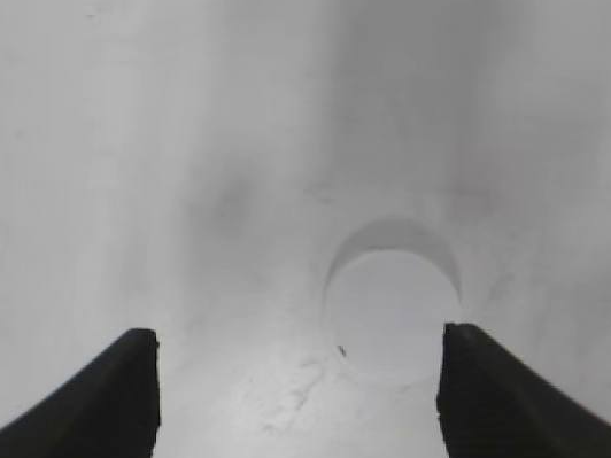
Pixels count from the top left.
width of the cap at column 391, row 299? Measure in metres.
around 0.037m
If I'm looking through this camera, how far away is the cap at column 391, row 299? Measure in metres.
around 0.152m
